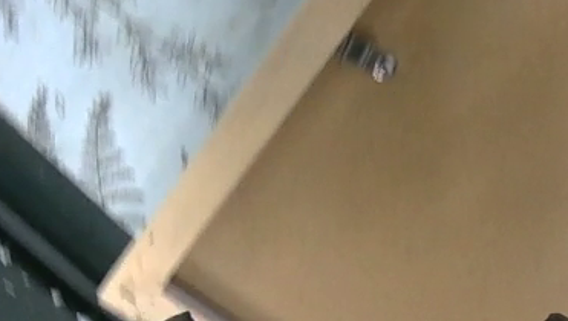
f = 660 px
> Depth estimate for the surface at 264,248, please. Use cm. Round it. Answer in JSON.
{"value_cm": 22}
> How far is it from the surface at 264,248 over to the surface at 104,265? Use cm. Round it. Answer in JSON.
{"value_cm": 6}
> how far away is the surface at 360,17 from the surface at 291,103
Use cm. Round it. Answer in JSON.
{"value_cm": 3}
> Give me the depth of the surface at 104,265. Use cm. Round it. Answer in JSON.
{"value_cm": 23}
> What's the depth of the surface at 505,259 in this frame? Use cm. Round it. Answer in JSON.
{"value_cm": 21}
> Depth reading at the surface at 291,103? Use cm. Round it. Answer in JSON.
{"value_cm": 20}
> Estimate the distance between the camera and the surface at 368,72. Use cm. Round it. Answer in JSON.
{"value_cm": 20}
